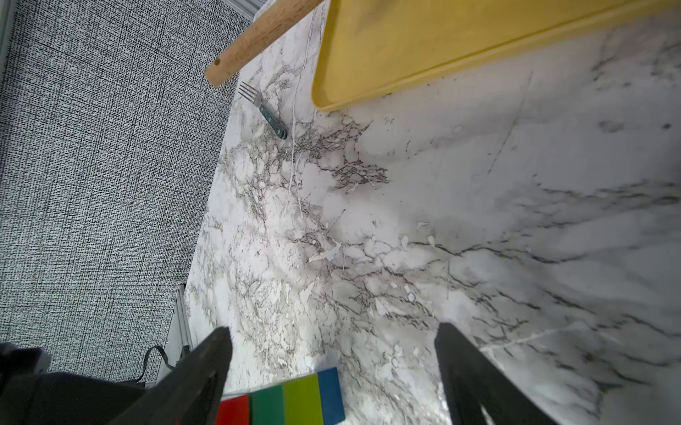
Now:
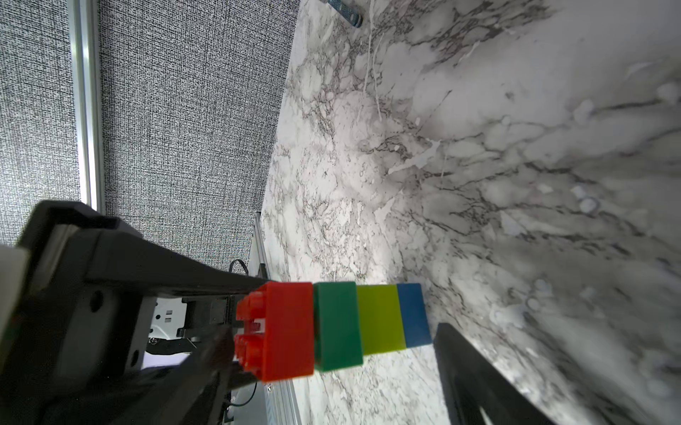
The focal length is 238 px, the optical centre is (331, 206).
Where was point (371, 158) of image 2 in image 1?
[295, 246]
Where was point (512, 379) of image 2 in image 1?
[389, 420]
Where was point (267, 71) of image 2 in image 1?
[200, 145]
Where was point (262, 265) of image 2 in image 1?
[185, 347]
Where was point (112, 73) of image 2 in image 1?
[7, 142]
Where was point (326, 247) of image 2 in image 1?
[258, 325]
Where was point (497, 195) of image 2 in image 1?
[372, 287]
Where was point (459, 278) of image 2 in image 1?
[357, 347]
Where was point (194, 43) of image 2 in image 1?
[121, 118]
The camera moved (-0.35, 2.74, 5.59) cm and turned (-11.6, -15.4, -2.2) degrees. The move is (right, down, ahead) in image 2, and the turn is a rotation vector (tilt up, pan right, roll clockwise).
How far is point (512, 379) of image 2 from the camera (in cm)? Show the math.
Same point in image 1: (389, 420)
Lens distortion: small, but non-square pixels can throw off triangulation
Depth ≈ 10.2 cm
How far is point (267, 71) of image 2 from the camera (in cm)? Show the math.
Same point in image 1: (200, 145)
Lens distortion: small, but non-square pixels can throw off triangulation
Depth ≈ 62.1 cm
